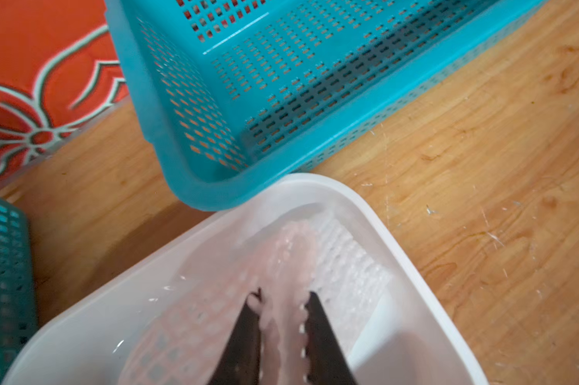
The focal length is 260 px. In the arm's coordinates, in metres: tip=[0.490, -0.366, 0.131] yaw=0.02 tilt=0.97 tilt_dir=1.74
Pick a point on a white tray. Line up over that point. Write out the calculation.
White tray: pixel (411, 357)
Spot straight below the gripper: (283, 305)
Error right in the picture ≈ 0.059 m
Error up in the picture ≈ -0.028 m
Picture right, in the arm's axes = (cos(yaw), sin(yaw)) = (cos(0.02), sin(0.02)) = (1.000, 0.020)
Picture up, in the arm's axes = (-sin(yaw), cos(yaw)) = (-0.020, 1.000)
Move = error right * picture right + error up * picture up = 0.059 * (1.000, 0.020) + (-0.028) * (-0.020, 1.000) = (0.060, -0.027) m
Target = tip + move = (0.490, -0.366) + (0.060, -0.027) = (0.550, -0.393) m
Length of the move = sqrt(0.060^2 + (-0.027)^2) = 0.066 m
Lined up before moving (within 0.02 m)? 0.066 >= 0.02, so no
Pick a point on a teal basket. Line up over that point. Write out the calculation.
Teal basket: pixel (269, 58)
Spot straight below the gripper: (283, 305)
Error right in the picture ≈ -0.035 m
Error up in the picture ≈ 0.230 m
Picture right, in the arm's axes = (cos(yaw), sin(yaw)) = (cos(0.02), sin(0.02)) = (1.000, 0.020)
Picture up, in the arm's axes = (-sin(yaw), cos(yaw)) = (-0.020, 1.000)
Move = error right * picture right + error up * picture up = -0.035 * (1.000, 0.020) + 0.230 * (-0.020, 1.000) = (-0.040, 0.229) m
Target = tip + move = (0.490, -0.366) + (-0.040, 0.229) = (0.450, -0.137) m
Length of the move = sqrt((-0.040)^2 + 0.229^2) = 0.232 m
Lined up before moving (within 0.02 m)? 0.232 >= 0.02, so no
